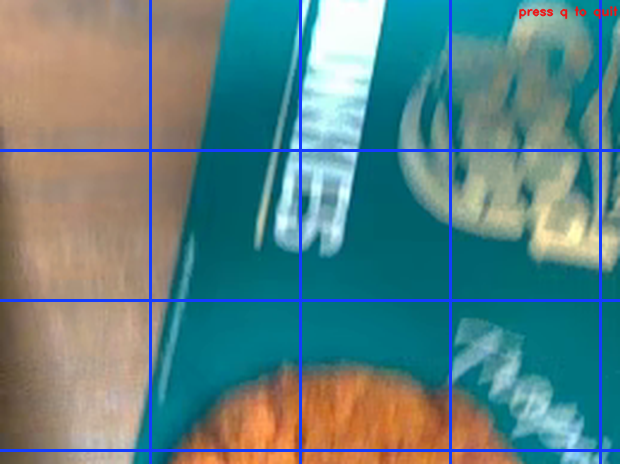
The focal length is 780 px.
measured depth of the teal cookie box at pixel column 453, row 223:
119 millimeters
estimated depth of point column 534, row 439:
114 millimeters
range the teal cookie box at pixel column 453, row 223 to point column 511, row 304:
14 millimeters
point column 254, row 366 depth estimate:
118 millimeters
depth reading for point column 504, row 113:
121 millimeters
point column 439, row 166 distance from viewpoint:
120 millimeters
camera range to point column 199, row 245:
122 millimeters
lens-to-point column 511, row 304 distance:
117 millimeters
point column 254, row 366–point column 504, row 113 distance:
54 millimeters
